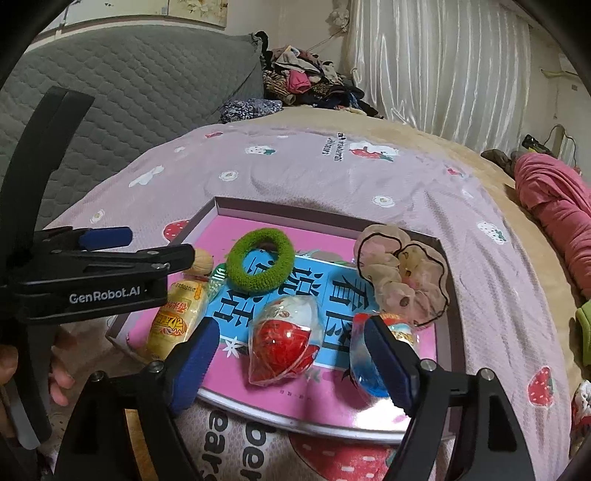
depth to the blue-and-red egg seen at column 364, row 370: 13.4 cm
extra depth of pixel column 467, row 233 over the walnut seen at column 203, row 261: 7.8 cm
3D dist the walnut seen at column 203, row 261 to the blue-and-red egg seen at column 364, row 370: 17.5 cm
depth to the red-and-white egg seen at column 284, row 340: 13.5 cm
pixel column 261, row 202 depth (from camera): 28.6 cm
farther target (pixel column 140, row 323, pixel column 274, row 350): pixel column 140, row 323
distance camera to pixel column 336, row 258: 25.4 cm
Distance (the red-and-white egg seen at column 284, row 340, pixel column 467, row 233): 34.4 cm
